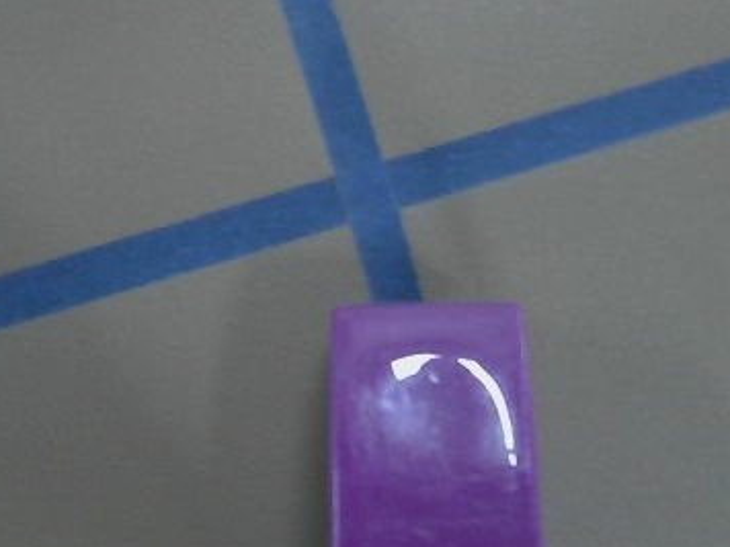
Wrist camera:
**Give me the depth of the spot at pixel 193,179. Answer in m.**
0.187

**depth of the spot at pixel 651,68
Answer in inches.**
7.4

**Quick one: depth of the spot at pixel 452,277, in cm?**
18.6

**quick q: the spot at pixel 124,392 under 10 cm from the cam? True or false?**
False

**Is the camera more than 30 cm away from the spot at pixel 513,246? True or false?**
False

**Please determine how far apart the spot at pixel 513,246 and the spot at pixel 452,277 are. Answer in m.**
0.014

